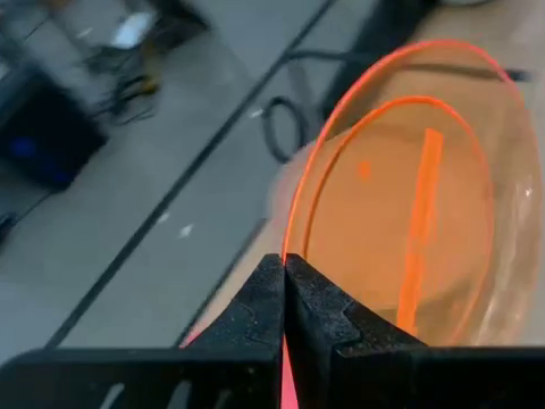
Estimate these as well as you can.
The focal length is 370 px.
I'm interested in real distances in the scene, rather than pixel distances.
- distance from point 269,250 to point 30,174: 2.18 m.
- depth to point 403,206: 0.14 m.
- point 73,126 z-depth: 2.11 m.
